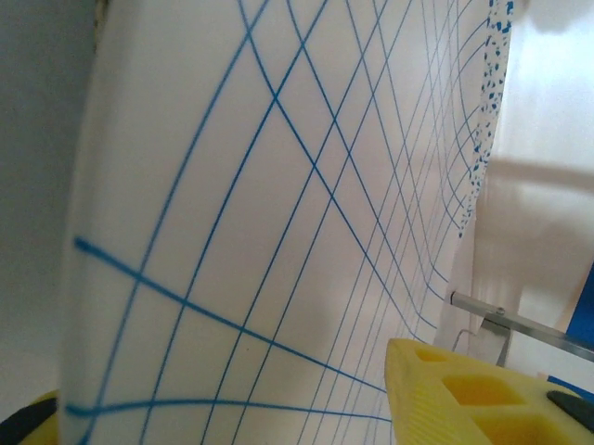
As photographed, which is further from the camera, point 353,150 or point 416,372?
point 353,150

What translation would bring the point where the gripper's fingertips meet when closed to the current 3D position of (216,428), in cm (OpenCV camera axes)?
(-2.3, 2.0, 0.2)

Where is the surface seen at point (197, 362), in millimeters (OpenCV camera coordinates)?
(-21, 30, 77)

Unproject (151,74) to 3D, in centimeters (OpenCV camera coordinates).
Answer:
(-2.7, -2.7, 6.6)

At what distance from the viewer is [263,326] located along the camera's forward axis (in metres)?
0.105

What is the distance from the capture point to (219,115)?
0.077 m

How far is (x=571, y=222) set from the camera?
0.396m

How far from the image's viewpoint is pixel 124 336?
0.067 meters

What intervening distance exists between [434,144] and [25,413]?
18.1 cm

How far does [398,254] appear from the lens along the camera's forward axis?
0.180m

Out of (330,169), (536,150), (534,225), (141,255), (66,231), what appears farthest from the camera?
(534,225)

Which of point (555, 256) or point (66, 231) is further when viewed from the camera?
point (555, 256)

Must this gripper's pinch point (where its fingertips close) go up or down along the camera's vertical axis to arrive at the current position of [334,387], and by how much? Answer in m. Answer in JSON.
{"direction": "down", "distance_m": 0.034}

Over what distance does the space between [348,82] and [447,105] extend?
93mm

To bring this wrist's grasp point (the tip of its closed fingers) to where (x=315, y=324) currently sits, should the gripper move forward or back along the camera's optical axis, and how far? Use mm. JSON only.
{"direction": "forward", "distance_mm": 38}

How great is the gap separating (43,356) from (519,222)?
47.8cm

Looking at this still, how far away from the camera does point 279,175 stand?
9.8cm

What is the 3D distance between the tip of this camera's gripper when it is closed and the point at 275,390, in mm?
32

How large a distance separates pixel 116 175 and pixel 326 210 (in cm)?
6.9

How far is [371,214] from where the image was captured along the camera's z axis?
14.8cm

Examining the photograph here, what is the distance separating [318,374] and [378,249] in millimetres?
58

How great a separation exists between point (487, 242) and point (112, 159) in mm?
510

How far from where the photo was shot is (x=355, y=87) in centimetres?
11.5

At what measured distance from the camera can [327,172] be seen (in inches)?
4.55

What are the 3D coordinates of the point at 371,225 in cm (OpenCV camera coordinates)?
(3.1, 0.2, 15.1)

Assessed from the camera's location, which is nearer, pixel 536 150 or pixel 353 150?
pixel 353 150

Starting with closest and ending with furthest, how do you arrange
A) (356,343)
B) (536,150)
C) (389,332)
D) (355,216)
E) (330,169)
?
(330,169)
(355,216)
(356,343)
(389,332)
(536,150)
